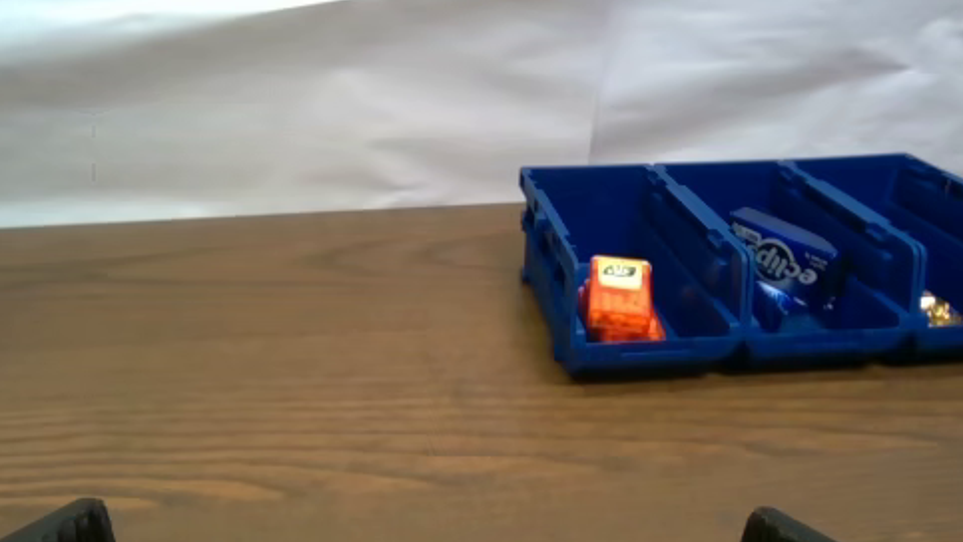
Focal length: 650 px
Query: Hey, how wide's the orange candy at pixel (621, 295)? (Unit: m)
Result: I'd estimate 0.042 meters.
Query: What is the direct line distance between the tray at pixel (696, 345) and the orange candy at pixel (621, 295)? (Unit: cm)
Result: Roughly 5.1 centimeters in a straight line.
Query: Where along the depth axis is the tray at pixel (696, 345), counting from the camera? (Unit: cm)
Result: It's roughly 36.7 centimeters from the lens.
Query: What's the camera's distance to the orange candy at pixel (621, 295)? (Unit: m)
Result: Looks like 0.388 meters.
